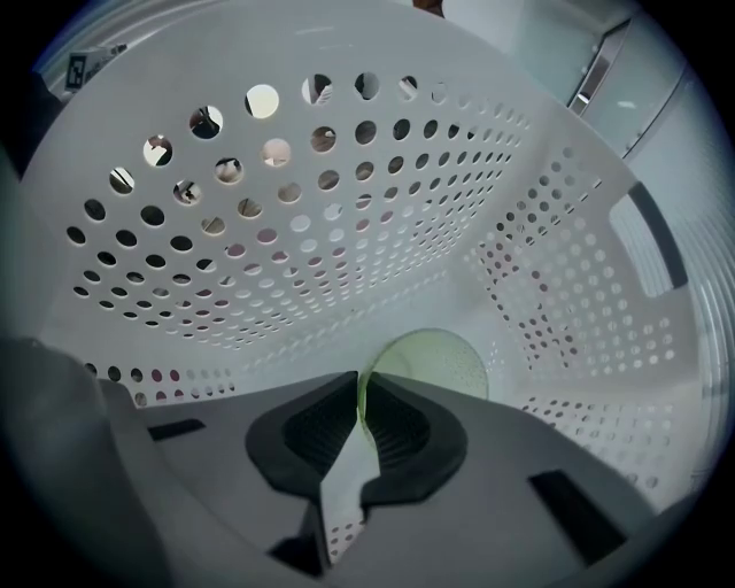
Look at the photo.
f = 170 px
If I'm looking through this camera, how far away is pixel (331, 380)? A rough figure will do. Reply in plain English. 9 centimeters.
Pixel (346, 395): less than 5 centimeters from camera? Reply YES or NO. NO
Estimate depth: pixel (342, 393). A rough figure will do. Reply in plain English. I'd estimate 9 centimeters.
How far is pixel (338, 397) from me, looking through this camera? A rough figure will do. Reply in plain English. Maybe 8 centimeters.
